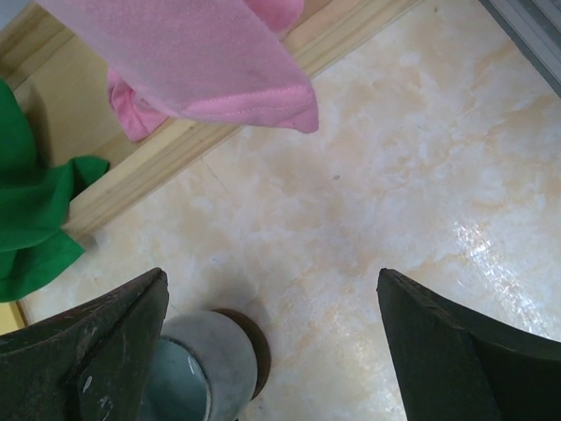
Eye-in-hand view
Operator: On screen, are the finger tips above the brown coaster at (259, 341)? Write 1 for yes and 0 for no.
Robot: 1
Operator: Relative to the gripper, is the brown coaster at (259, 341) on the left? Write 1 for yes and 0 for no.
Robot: 1
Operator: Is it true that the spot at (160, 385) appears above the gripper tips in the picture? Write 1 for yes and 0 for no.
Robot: 0
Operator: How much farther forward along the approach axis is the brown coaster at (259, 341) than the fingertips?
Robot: approximately 2.1 inches
